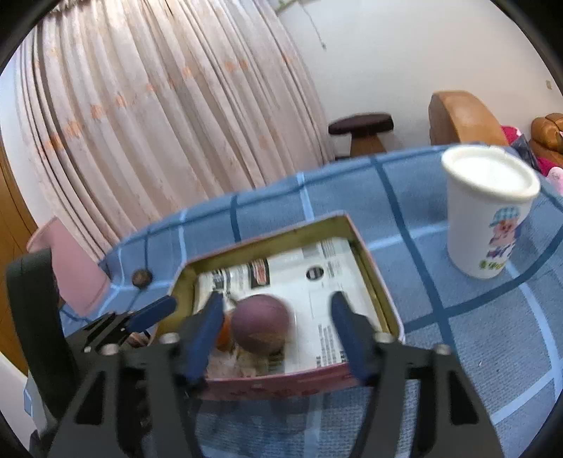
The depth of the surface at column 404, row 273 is 175 mm.
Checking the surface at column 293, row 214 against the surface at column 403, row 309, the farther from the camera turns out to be the surface at column 293, row 214.
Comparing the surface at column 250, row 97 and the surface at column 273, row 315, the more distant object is the surface at column 250, row 97.
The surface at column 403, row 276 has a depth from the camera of 174 mm.
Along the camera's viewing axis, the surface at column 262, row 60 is 1400 mm out.
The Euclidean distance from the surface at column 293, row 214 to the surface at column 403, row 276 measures 151 mm.
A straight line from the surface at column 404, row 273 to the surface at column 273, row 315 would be 127 mm long.
